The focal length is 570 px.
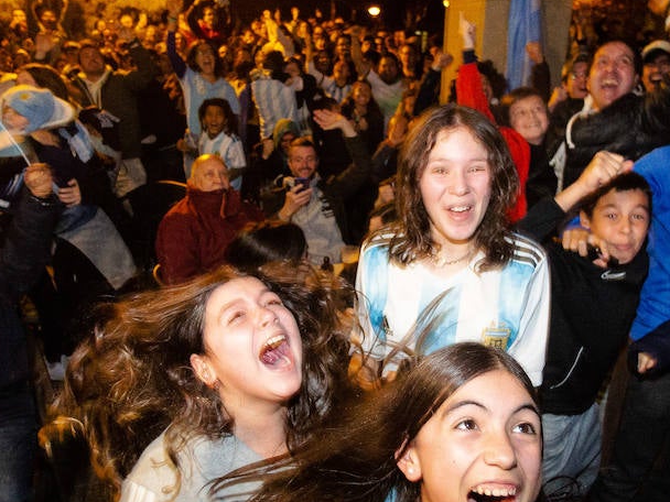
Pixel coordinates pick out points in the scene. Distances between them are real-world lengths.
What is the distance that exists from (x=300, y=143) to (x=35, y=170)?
2.04m

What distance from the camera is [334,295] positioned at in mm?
2301

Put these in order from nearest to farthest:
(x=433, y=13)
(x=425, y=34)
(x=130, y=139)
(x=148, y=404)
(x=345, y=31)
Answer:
1. (x=148, y=404)
2. (x=130, y=139)
3. (x=345, y=31)
4. (x=425, y=34)
5. (x=433, y=13)

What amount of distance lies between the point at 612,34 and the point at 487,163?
18428 mm

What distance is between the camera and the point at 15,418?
10.6ft

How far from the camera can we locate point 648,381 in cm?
277

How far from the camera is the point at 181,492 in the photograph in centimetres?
163

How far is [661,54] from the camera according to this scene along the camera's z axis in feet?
13.4

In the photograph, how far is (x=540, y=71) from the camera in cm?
547

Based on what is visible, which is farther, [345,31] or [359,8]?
[359,8]

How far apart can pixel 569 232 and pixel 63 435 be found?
2.54 m

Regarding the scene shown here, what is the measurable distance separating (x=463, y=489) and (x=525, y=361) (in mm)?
1034

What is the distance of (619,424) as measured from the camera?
129 inches

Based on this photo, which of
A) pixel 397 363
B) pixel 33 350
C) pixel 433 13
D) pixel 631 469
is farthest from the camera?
pixel 433 13

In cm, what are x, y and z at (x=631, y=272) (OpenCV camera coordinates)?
(140, 10, 261)

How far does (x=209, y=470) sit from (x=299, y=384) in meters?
0.36

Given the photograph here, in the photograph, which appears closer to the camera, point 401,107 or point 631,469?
point 631,469

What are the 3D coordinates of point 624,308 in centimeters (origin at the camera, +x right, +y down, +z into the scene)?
(137, 27, 261)

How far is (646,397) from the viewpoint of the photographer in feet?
9.16

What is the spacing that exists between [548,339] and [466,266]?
0.58 meters

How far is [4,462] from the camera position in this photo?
121 inches

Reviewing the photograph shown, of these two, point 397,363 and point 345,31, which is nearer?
point 397,363

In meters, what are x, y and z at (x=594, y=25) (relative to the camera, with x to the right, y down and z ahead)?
(7.24, -6.20, 15.52)
